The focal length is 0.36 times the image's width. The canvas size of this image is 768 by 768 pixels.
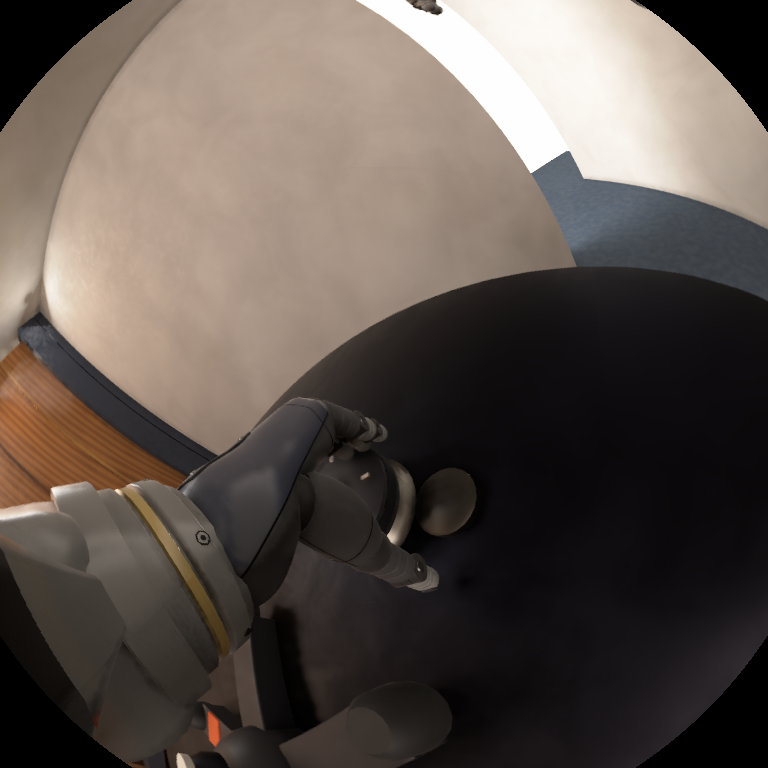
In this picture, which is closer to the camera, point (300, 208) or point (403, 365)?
point (403, 365)

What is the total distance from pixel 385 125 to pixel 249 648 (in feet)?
4.749

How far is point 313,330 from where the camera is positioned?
4.415 ft

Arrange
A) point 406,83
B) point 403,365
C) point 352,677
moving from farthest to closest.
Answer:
point 406,83, point 403,365, point 352,677

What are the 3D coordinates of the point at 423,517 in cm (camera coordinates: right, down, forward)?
(2.7, 9.3, 17.6)

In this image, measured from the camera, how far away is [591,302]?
0.181 m

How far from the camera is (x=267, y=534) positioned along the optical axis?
65 mm

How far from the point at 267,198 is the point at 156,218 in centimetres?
61.9

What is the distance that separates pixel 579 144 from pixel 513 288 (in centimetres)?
255.2

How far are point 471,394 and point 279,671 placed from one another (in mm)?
327

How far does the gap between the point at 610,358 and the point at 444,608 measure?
19.8cm

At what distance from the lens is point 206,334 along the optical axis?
1284 millimetres

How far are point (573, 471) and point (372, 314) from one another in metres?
1.264

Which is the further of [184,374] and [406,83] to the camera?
[184,374]

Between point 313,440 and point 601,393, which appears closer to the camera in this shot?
point 313,440

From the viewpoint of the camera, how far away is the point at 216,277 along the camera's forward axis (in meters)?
1.107

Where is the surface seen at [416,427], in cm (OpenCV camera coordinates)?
(3.0, 4.0, 25.2)

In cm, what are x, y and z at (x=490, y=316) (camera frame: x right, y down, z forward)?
(11.0, -7.0, 26.6)

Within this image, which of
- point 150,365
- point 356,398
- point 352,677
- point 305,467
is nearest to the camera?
point 305,467

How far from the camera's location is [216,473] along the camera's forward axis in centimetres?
7.0

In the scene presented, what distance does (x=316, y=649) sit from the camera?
0.517ft

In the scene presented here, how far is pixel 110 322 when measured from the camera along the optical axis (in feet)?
3.654

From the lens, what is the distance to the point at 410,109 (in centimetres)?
72.8
